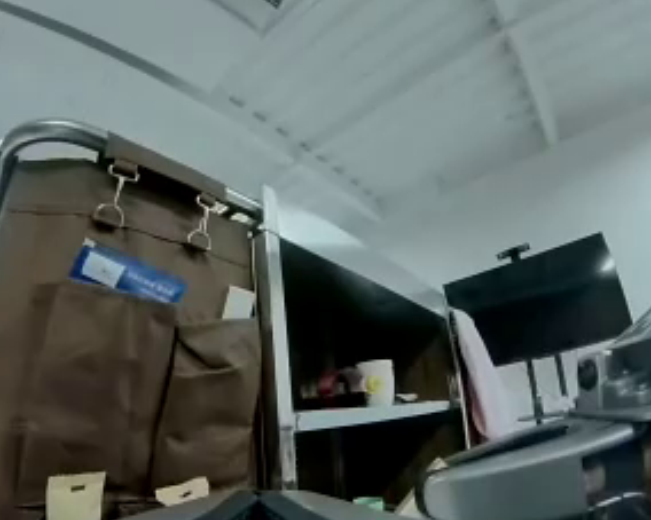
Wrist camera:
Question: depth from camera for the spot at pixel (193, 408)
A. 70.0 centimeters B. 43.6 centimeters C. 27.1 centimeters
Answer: C.

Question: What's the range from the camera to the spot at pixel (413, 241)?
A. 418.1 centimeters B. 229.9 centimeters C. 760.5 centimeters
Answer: A.

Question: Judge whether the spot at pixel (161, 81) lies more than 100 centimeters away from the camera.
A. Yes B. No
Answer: A.

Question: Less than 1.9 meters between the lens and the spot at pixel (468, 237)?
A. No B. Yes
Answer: A.

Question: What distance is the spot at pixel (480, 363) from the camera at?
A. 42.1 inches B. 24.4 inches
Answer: A.

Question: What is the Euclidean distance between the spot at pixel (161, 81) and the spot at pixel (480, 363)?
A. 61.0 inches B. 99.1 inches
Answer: B.

